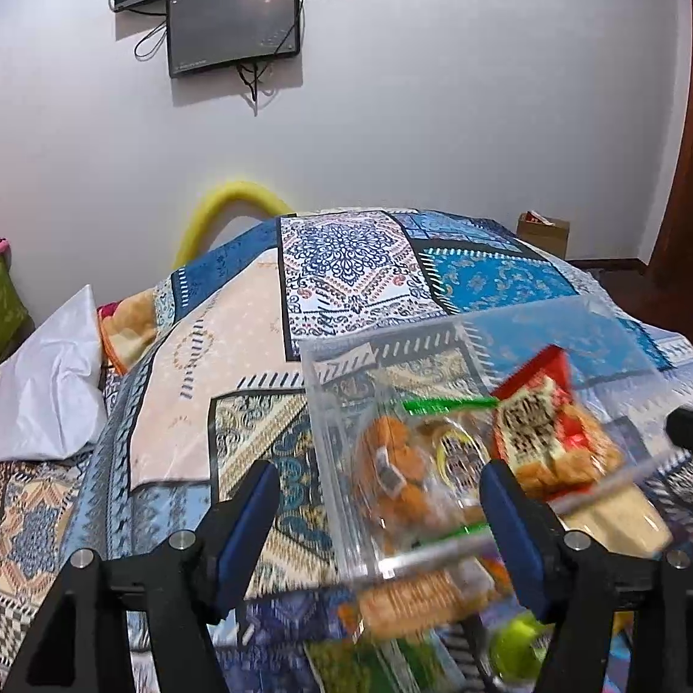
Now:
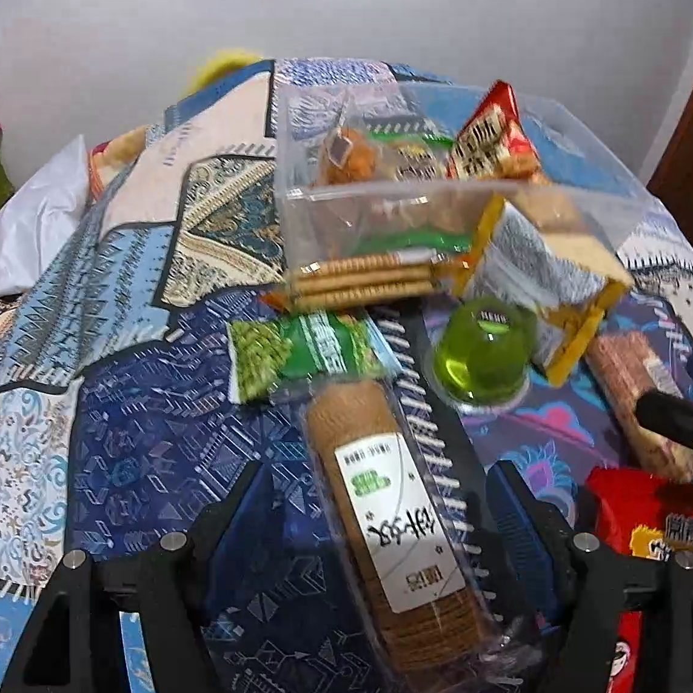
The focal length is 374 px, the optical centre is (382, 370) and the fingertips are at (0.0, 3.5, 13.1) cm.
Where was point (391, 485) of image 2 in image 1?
out of view
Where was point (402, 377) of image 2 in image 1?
[469, 689]
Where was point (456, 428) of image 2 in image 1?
out of view
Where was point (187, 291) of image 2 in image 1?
[249, 587]
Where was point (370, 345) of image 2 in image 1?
[437, 662]
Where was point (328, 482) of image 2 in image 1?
out of view
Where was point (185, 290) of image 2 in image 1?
[247, 587]
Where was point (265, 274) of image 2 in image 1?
[323, 574]
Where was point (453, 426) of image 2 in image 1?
out of view
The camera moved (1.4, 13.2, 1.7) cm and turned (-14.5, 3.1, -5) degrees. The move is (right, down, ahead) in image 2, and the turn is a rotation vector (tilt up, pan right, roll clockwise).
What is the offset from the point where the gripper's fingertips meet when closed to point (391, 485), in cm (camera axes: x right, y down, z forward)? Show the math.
Match in image 1: out of view, so can't triangulate
Estimated depth ~ 11.5 cm
Right of the camera ~ 0.3 cm
Down from the camera ~ 3.7 cm
Offset = (right, down, depth) - fingertips = (0.3, 3.7, 11.5) - (0.0, 3.5, 13.1) = (0.3, 0.2, -1.6) cm
Would the fingertips close on that exact spot? yes
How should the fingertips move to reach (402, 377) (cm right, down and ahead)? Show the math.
Match in image 1: (469, 689)
Lens distortion: too large to triangulate
Estimated depth ~ 18.2 cm
Right of the camera = (x - centre x) * depth / focal length = (402 - 382) * 18.2 / 374 = 1.0 cm
Down from the camera = (y - centre y) * depth / focal length = (377 - 370) * 18.2 / 374 = 0.3 cm
Offset = (right, down, depth) - fingertips = (1.0, 0.3, 18.2) - (0.0, 3.5, 13.1) = (1.0, -3.2, 5.1) cm
Would the fingertips close on that exact spot? no
